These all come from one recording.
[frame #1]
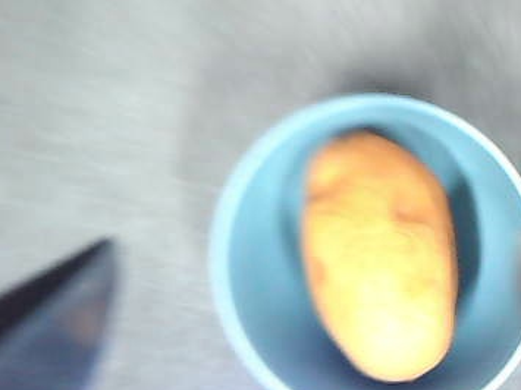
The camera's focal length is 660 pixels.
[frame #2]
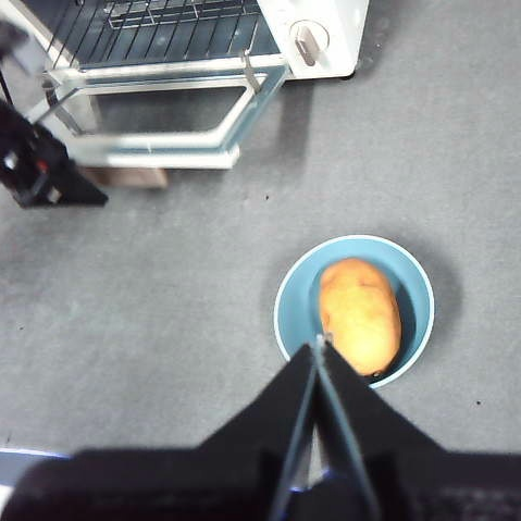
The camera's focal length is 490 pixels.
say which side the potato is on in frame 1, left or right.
right
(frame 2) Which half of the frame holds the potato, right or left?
right
